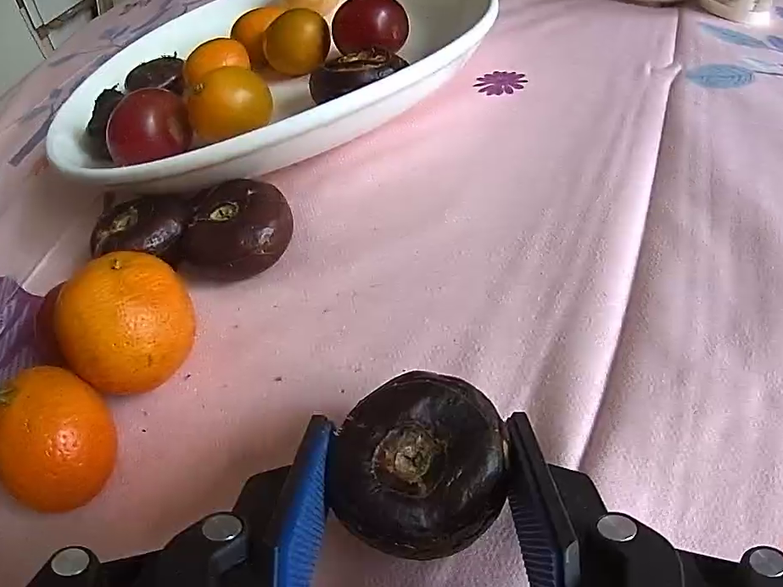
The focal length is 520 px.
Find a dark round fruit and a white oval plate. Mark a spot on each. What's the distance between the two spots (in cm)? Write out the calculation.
Dark round fruit: pixel (419, 456), depth: about 10.3 cm
White oval plate: pixel (452, 8), depth: about 26.6 cm
Difference in the image plane: about 19.8 cm
Depth difference = 26.6 - 10.3 = 16.3 cm
Total distance = sqrt(difference in the image plane^2 + depth difference^2) = sqrt(19.8^2 + 16.3^2) = 25.6 cm
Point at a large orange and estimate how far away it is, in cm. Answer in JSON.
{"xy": [122, 315], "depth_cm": 13.1}
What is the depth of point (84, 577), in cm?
5.8
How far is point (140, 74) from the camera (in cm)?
25.6
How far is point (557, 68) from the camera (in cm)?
23.9
